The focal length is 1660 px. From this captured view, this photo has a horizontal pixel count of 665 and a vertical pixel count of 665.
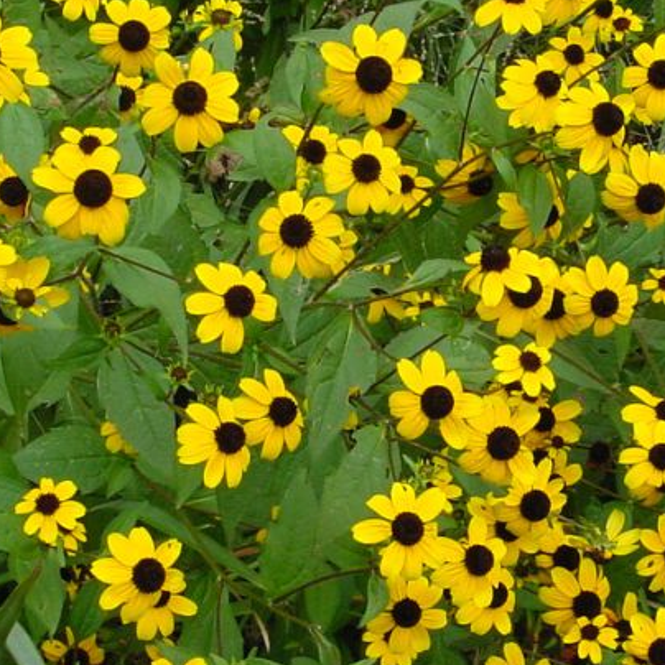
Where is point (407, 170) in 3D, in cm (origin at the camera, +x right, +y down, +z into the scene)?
(9, -20, 206)

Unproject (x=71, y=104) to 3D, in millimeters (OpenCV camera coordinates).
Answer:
(-371, -325, 2379)

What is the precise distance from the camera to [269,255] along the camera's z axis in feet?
6.57

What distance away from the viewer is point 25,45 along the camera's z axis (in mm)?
2040

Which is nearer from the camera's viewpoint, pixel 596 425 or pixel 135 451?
pixel 135 451

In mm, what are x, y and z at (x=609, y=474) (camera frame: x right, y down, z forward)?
(428, 220, 2542)

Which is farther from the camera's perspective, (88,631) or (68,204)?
(88,631)

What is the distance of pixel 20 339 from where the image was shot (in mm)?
1897

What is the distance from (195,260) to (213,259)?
131 mm

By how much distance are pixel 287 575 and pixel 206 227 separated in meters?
0.58

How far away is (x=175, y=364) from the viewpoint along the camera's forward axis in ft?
6.66

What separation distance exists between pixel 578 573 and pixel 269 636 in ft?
1.54

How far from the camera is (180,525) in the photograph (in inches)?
81.3

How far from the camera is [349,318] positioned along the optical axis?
6.34 feet

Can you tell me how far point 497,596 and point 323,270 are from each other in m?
0.47

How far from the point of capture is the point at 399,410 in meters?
1.89

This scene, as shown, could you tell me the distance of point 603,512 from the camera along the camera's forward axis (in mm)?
2307

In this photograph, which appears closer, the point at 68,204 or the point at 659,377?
the point at 68,204

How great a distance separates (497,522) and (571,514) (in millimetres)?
372

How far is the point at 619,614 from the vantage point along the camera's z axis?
2.26 metres

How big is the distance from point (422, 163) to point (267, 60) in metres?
1.22
